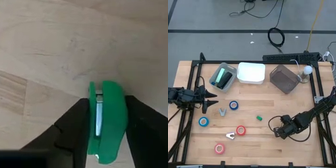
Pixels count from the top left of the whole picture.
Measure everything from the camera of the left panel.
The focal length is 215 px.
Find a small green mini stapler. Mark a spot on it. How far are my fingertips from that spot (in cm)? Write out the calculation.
Where the fingertips would meet: pixel (105, 105), depth: about 10.9 cm
Small green mini stapler: pixel (105, 122), depth: about 9.0 cm
Forward = object depth - fingertip depth = 9.0 - 10.9 = -1.9 cm
Right of the fingertips: about -0.2 cm
Down from the fingertips: about 0.4 cm
Total distance = sqrt(forward^2 + right^2 + down^2) = sqrt((-1.9)^2 + (-0.2)^2 + 0.4^2) = 2.0 cm
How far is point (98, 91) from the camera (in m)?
0.099
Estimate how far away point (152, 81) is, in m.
0.096
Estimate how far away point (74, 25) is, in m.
0.094
